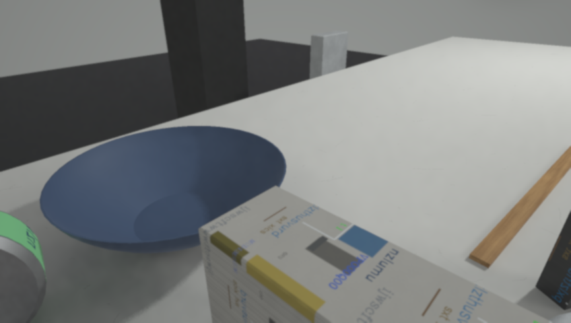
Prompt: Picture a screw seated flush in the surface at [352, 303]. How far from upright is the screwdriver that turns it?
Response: 0°

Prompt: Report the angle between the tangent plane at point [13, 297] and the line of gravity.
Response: 0°

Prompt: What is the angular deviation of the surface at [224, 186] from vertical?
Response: 54°

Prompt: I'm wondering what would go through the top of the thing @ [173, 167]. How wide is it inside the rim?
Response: 17.7 cm

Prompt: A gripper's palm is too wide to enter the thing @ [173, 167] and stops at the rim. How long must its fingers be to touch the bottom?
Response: 4.8 cm

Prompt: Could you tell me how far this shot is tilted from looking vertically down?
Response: 63°

